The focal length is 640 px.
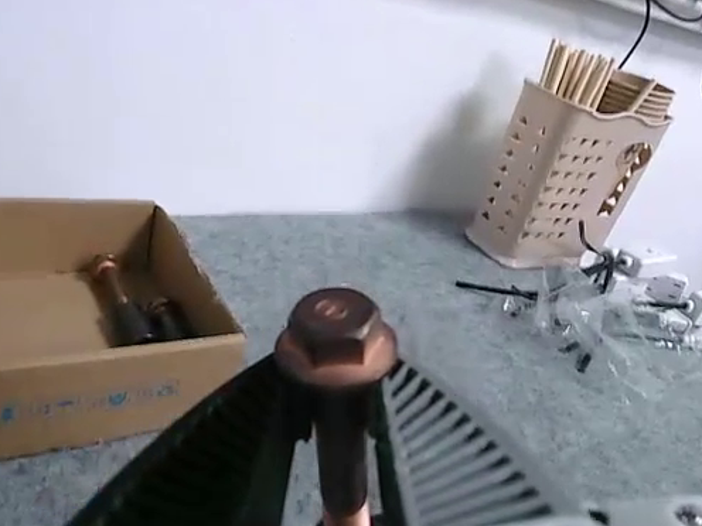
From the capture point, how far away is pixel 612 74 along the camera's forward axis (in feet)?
2.073

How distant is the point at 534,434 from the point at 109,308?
10.47 inches

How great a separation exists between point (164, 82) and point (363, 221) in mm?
229

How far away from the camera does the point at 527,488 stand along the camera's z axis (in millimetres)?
92

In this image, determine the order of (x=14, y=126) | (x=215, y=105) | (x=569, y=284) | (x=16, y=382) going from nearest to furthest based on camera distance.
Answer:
(x=16, y=382) → (x=14, y=126) → (x=215, y=105) → (x=569, y=284)

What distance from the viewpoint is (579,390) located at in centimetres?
45.1

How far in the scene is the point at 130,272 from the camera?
1.377 feet

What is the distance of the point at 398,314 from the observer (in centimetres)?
47.3

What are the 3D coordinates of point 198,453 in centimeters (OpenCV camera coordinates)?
(-2.4, 3.1, 10.3)

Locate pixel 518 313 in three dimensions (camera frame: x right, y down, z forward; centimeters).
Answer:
(13.8, 4.1, 52.8)

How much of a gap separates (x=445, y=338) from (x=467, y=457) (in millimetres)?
365

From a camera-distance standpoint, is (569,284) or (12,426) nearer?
(12,426)

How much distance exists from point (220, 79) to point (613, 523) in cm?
43.2

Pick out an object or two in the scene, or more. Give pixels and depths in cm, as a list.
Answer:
- copper bolt (341, 446): 12.0 cm

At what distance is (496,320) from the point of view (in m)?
0.507

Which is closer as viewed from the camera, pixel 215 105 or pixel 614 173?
pixel 215 105

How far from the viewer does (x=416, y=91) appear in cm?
59.4

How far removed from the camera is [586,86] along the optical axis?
0.620m
